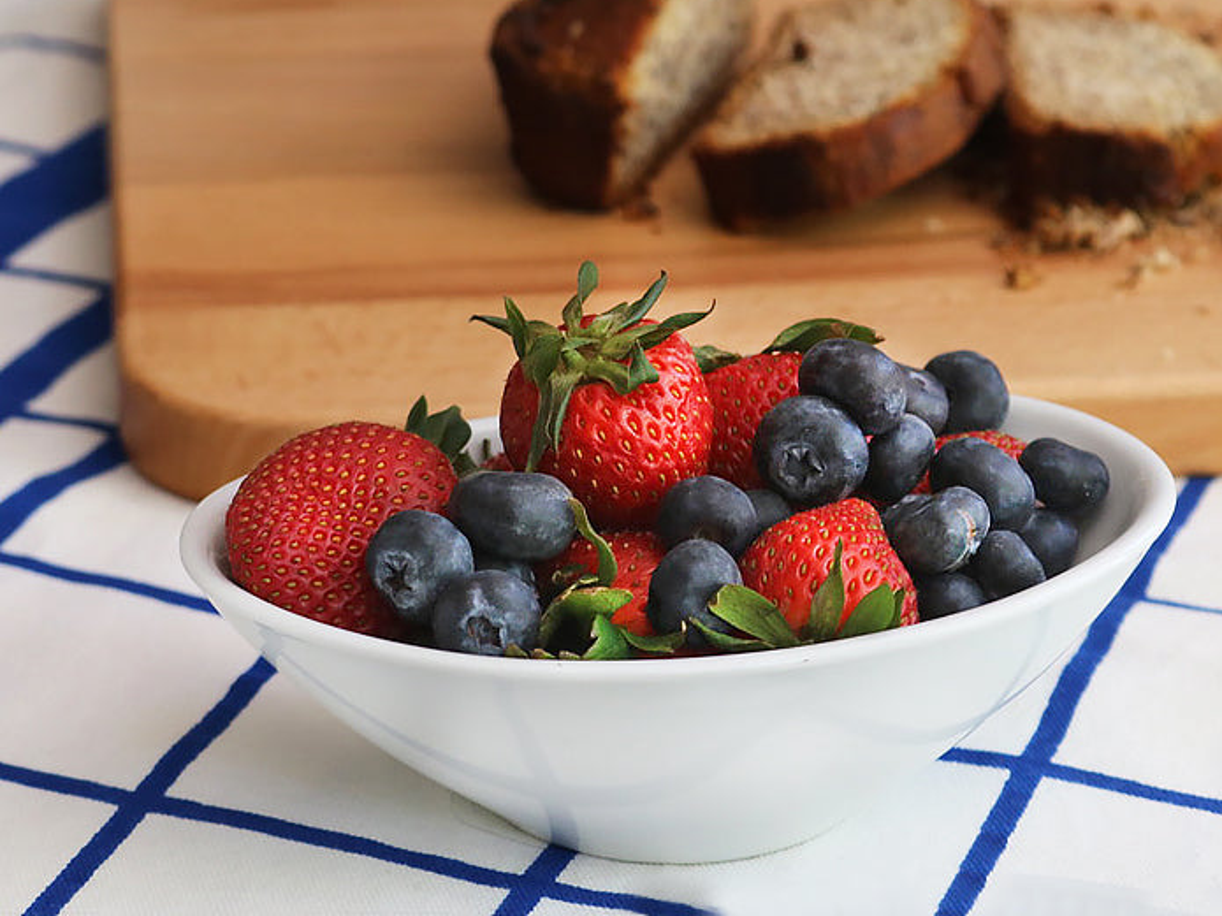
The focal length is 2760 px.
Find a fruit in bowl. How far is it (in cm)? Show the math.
Pixel: (681, 575)
Endpoints: (217, 603), (1152, 540)
Apparent size = √((1152 − 217)² + (603 − 540)²) = 937 px
Actual size ≈ 13.1 cm
Distance = focal length × actual size / apparent size = 2760 × 13.1 / 937 = 38.6 cm
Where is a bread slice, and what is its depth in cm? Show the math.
Pixel: (851, 102)
Endpoints: (707, 190), (989, 14)
Apparent size = √((989 − 707)² + (190 − 14)²) = 332 px
Actual size ≈ 7.2 cm
Distance = focal length × actual size / apparent size = 2760 × 7.2 / 332 = 59.9 cm
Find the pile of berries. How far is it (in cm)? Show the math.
Pixel: (669, 494)
Endpoints: (225, 530), (1105, 466)
Apparent size = √((1105 − 225)² + (530 − 466)²) = 882 px
Actual size ≈ 12.5 cm
Distance = focal length × actual size / apparent size = 2760 × 12.5 / 882 = 39.1 cm
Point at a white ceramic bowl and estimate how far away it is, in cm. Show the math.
Pixel: (702, 714)
Endpoints: (308, 693), (1117, 588)
Apparent size = √((1117 − 308)² + (693 − 588)²) = 816 px
Actual size ≈ 11.2 cm
Distance = focal length × actual size / apparent size = 2760 × 11.2 / 816 = 37.9 cm
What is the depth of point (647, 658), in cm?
37.6
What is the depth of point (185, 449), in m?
0.508
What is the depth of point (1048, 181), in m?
0.595
